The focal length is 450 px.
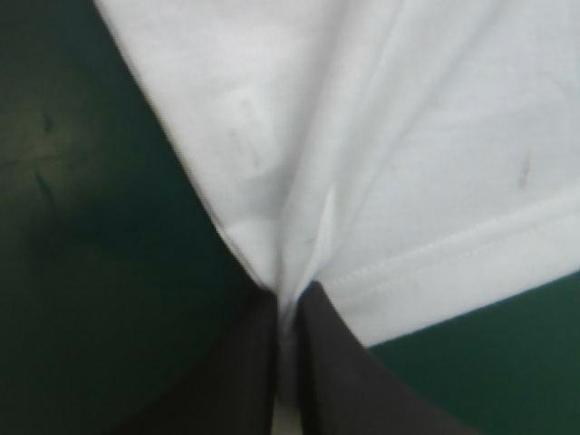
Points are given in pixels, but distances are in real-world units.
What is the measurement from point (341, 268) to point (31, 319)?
76mm

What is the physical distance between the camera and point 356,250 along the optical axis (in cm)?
11.8

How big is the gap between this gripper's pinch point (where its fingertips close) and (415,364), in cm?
4.2

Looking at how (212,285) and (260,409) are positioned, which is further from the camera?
(212,285)

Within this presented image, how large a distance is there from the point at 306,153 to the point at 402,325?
0.057 meters

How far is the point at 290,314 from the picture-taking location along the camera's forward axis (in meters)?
0.109

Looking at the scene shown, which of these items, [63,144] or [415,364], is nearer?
[63,144]

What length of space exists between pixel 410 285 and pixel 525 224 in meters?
0.037

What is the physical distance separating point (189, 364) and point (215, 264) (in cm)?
3.0

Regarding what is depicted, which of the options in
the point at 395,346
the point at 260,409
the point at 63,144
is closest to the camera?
the point at 260,409

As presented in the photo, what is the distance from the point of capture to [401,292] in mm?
123

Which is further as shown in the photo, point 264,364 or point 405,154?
point 405,154

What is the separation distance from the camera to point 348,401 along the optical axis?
66 mm

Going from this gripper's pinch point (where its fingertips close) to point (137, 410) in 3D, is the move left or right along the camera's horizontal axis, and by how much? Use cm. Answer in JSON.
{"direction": "left", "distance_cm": 4.1}

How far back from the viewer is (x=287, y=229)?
112 millimetres

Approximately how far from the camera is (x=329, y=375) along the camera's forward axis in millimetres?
74

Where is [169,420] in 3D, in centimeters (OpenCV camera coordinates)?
(-1.6, 3.0, 6.1)

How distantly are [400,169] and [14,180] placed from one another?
89 millimetres

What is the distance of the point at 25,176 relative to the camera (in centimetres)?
9.6

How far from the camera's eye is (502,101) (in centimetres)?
11.7

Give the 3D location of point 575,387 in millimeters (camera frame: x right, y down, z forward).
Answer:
(93, 62, 144)

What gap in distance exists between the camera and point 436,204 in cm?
11.9

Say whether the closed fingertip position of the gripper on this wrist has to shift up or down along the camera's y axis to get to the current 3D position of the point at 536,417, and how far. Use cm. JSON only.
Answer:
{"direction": "down", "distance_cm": 4.0}

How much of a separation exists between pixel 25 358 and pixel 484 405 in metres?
0.132

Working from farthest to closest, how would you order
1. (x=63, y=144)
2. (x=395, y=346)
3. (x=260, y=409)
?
(x=395, y=346), (x=63, y=144), (x=260, y=409)

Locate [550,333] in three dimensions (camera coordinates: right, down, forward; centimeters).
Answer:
(7.9, 4.1, 13.5)

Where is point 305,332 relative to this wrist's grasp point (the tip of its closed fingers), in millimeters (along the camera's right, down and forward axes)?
(2, -3, -28)
